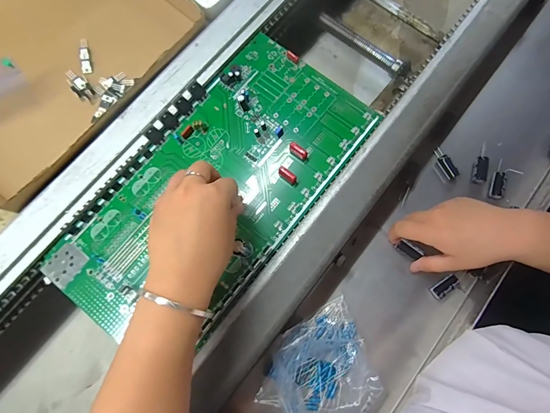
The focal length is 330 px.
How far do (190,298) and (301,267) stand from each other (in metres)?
0.121

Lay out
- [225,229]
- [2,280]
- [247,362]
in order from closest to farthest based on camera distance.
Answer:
[225,229]
[247,362]
[2,280]

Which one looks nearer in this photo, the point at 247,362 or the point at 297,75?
the point at 247,362

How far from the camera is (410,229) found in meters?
0.350

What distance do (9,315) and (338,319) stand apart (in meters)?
0.362

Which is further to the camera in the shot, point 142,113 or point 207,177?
point 142,113

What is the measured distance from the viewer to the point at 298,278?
1.086 ft

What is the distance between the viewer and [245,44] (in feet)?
1.351

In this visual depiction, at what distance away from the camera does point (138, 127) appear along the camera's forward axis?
38.8 centimetres

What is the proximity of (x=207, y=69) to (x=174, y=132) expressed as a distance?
82mm

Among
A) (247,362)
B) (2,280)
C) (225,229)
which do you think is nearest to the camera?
(225,229)

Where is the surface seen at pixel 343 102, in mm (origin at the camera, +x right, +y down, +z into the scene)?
(81, -122, 386)

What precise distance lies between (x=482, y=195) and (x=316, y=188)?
216 mm

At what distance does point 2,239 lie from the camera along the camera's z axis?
37.5cm

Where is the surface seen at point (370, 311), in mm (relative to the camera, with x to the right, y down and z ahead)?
(113, 123, 383)

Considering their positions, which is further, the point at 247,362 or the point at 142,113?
the point at 142,113

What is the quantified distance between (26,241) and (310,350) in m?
0.317

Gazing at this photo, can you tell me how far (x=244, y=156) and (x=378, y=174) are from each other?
0.151 metres

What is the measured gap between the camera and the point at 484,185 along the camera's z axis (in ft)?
1.280

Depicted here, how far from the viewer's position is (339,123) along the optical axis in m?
0.381

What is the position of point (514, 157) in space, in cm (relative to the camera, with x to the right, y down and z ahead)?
(30.4, -6.2, 39.3)

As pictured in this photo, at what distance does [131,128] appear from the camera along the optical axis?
0.390m

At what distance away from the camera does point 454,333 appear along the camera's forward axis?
1.115ft
